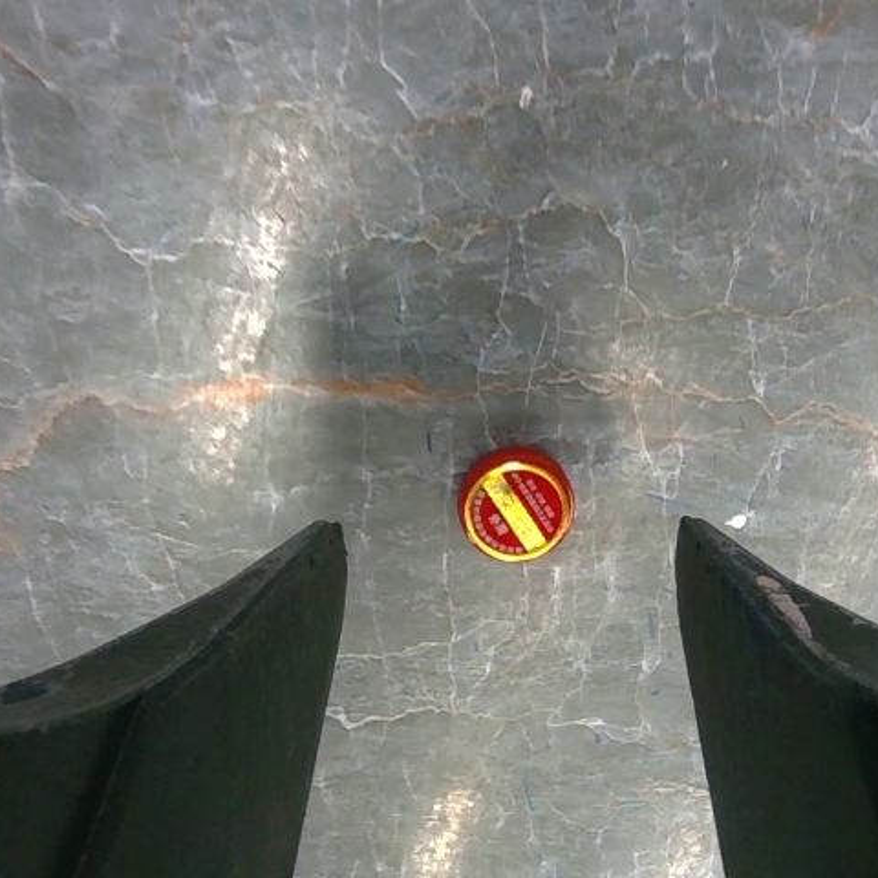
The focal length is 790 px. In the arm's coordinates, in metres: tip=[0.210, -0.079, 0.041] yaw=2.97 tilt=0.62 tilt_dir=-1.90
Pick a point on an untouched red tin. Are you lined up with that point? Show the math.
Untouched red tin: pixel (518, 494)
Going straight down, the gripper lands at: (495, 497)
Error right in the image ≈ 0.005 m
Error up in the image ≈ 0.000 m
Image right, in the arm's axes = (cos(yaw), sin(yaw)) = (cos(2.97), sin(2.97)) = (-0.985, 0.171)
Image up, in the arm's axes = (-sin(yaw), cos(yaw)) = (-0.171, -0.985)
Move = error right × image right + error up × image up = 0.005 × (-0.985, 0.171) + 0.000 × (-0.171, -0.985) = (-0.005, 0.001) m
Goal = tip + move = (0.210, -0.079) + (-0.005, 0.001) = (0.205, -0.078) m
Length of the move = √((-0.005)² + 0.001²) = 0.005 m
Lined up (within 0.02 m)? 0.005 < 0.02, so yes
